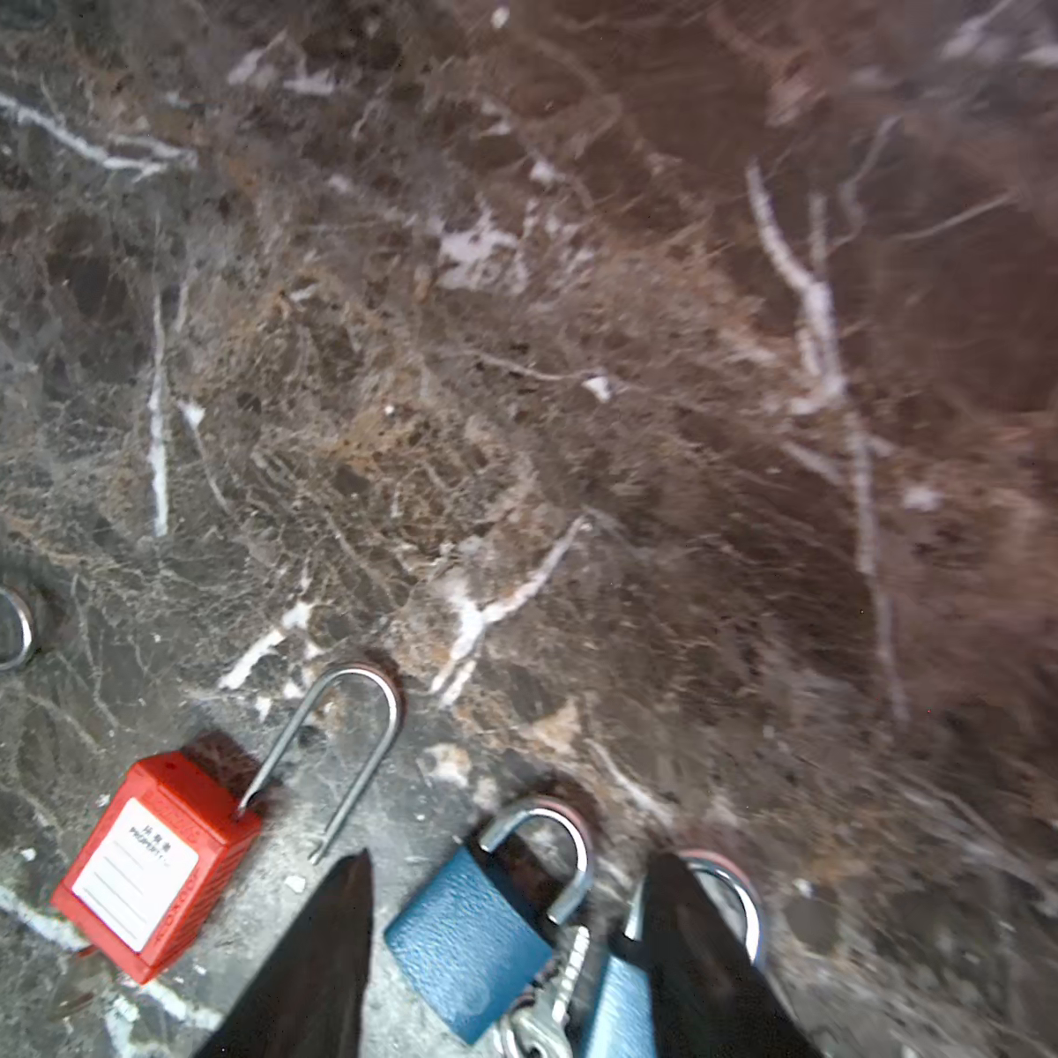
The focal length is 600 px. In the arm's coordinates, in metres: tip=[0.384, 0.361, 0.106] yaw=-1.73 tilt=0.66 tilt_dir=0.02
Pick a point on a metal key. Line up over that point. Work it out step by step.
Metal key: pixel (547, 1008)
Spot straight below the gripper: (537, 778)
Gap right in the image ≈ 0.002 m
Gap up in the image ≈ -0.059 m
Image right, in the arm's axes = (cos(yaw), sin(yaw)) = (cos(-1.73), sin(-1.73)) = (-0.159, -0.987)
Image up, in the arm's axes = (-sin(yaw), cos(yaw)) = (0.987, -0.159)
Move = gap right · image right + gap up · image up = 0.002 · (-0.159, -0.987) + (-0.059) · (0.987, -0.159) = (-0.059, 0.007) m
Goal = tip + move = (0.384, 0.361) + (-0.059, 0.007) = (0.325, 0.368) m
Distance to move = √((-0.059)² + 0.007²) = 0.059 m
Lined up before moving (within 0.02 m)? 0.059 ≥ 0.02, so no
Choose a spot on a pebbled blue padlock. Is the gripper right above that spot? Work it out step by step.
Pebbled blue padlock: pixel (618, 994)
Spot straight below the gripper: (537, 778)
Gap right in the image ≈ 0.022 m
Gap up in the image ≈ -0.049 m
Image right, in the arm's axes = (cos(yaw), sin(yaw)) = (cos(-1.73), sin(-1.73)) = (-0.159, -0.987)
Image up, in the arm's axes = (-sin(yaw), cos(yaw)) = (0.987, -0.159)
Move = gap right · image right + gap up · image up = 0.022 · (-0.159, -0.987) + (-0.049) · (0.987, -0.159) = (-0.052, -0.014) m
Goal = tip + move = (0.384, 0.361) + (-0.052, -0.014) = (0.332, 0.347) m
Distance to move = √((-0.052)² + (-0.014)²) = 0.054 m
Lined up (within 0.02 m)? 0.054 ≥ 0.02, so no
